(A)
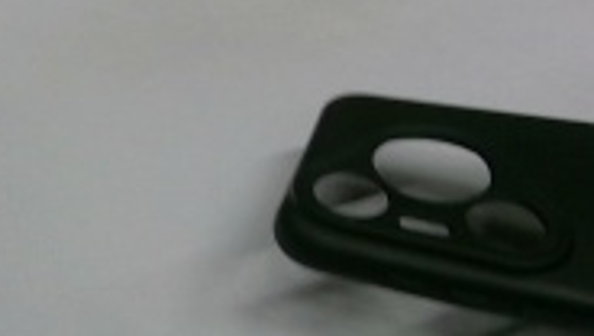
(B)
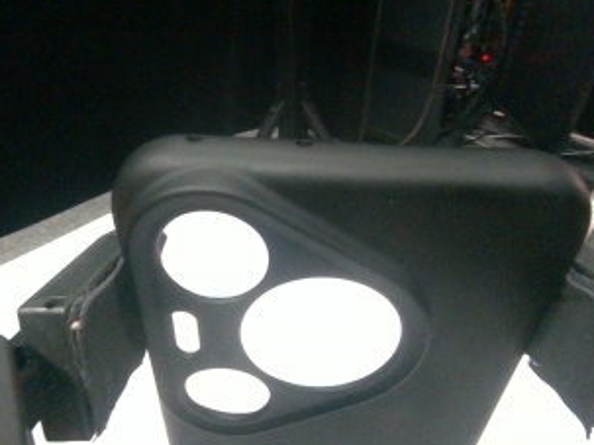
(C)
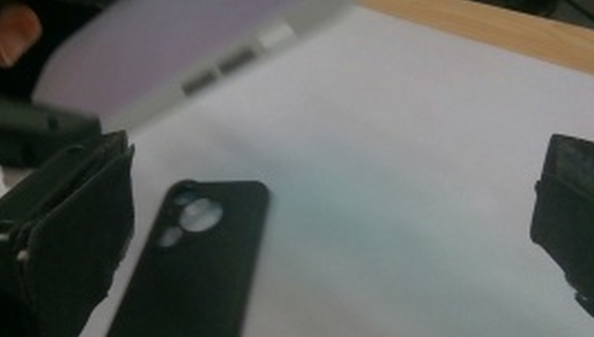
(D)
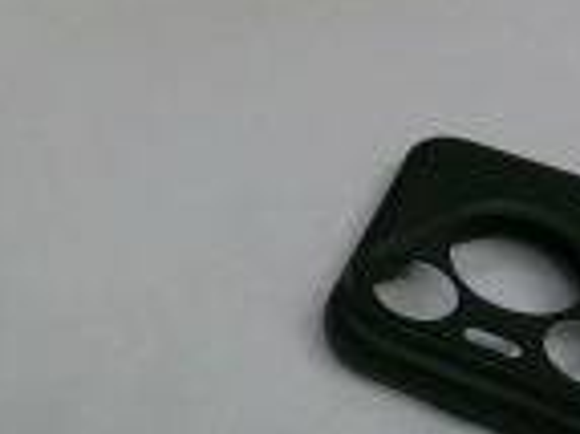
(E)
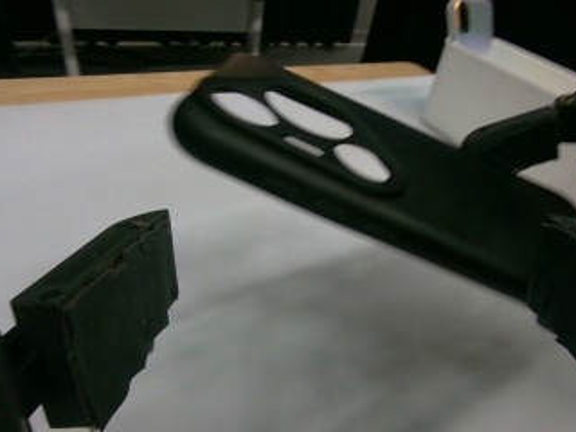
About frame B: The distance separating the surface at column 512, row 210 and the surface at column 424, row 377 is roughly 0.037m.
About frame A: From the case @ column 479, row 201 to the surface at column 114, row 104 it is 0.133m.
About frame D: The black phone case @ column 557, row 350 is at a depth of 0.187m.
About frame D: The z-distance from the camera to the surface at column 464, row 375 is 0.178m.
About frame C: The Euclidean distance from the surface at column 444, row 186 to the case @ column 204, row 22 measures 0.231m.
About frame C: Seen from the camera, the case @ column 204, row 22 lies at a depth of 0.130m.
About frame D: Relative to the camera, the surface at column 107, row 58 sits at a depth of 0.263m.
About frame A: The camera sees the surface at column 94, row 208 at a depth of 0.209m.
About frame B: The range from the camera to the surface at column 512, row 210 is 0.068m.
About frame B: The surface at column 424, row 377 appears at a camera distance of 0.085m.
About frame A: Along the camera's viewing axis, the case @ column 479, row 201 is 0.185m out.
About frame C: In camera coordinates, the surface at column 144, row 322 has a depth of 0.274m.
